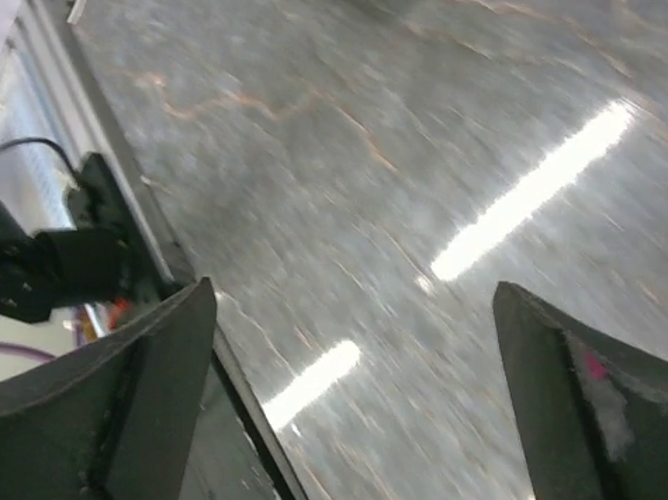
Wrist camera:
Input: From the camera, how far is the spot at (x=359, y=4)?
A) 30.5 cm
B) 48.4 cm
C) 76.8 cm
D) 19.2 cm
Output: A
Input: Quick check: how far is the spot at (x=464, y=212) from the spot at (x=404, y=431)?
A) 12.7 cm
B) 7.2 cm
Output: A
Input: Depth estimate for the spot at (x=452, y=288), please.
A) 14.4 cm
B) 28.2 cm
Output: B
Input: Please report the distance between the lens and the spot at (x=464, y=212).
A) 54.4 cm
B) 27.5 cm
Output: B
